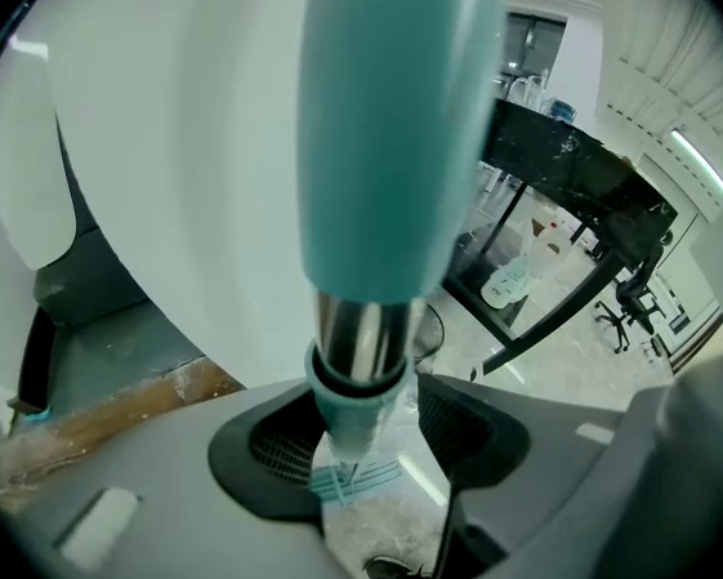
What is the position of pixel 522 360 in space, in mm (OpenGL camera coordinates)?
(866, -391, -832)

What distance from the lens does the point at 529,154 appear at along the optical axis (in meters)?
0.264

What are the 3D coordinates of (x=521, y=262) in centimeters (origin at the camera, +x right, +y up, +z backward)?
(44.7, 7.4, -44.6)

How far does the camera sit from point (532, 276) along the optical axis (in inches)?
17.51

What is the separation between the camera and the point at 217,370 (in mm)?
353

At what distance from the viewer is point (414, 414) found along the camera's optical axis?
36.2cm

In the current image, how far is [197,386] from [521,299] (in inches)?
37.66

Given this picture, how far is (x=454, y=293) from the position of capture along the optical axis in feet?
1.957

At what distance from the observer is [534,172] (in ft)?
0.893

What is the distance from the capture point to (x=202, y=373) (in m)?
0.340

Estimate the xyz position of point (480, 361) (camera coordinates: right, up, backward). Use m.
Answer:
(0.405, -0.252, -0.583)

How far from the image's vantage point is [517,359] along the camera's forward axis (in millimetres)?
835

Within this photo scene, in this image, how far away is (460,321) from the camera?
66.2 cm
